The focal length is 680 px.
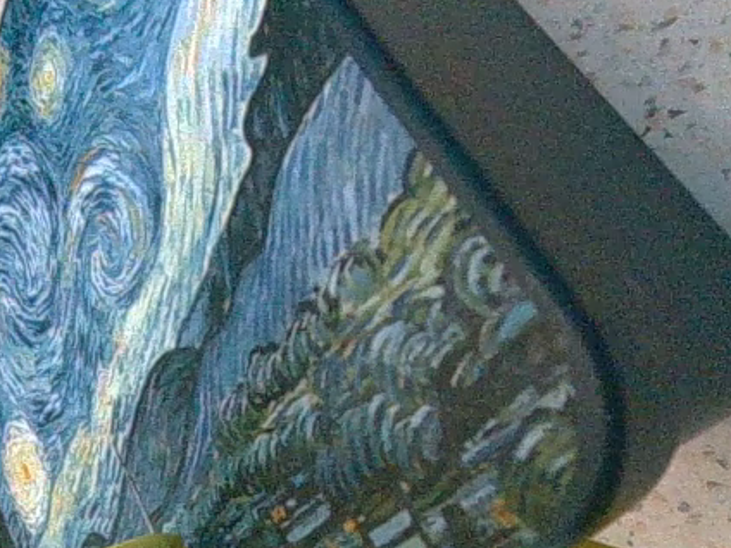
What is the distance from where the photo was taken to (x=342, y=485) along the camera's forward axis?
0.229 ft

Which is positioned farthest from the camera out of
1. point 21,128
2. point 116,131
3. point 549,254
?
point 21,128

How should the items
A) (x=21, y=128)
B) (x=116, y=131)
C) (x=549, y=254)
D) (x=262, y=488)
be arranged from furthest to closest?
(x=21, y=128)
(x=116, y=131)
(x=262, y=488)
(x=549, y=254)

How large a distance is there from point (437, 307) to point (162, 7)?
0.190 ft

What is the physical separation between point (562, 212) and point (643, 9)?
2.99 inches

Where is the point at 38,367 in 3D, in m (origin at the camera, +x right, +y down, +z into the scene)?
(-0.061, 0.018, 0.123)

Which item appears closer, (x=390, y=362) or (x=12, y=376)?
(x=390, y=362)

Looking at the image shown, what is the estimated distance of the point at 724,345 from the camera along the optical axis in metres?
0.079

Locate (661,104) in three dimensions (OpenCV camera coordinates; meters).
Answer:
(0.051, -0.029, 0.120)

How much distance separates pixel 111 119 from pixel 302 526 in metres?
0.065

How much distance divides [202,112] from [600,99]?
0.075 m

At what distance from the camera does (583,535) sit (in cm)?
5.4

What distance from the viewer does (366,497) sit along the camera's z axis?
0.222ft

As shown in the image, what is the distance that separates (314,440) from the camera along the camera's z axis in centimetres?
7.3

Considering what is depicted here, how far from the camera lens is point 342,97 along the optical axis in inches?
2.69

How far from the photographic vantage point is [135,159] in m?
0.096

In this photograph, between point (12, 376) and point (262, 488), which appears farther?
point (12, 376)

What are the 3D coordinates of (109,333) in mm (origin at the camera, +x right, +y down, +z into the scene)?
(-40, 9, 104)

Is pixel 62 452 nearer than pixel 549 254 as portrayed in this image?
No

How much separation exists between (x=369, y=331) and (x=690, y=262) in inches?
1.88

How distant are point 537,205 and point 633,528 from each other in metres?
0.088

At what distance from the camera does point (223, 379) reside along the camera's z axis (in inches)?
3.28

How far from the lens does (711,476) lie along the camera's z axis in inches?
4.51
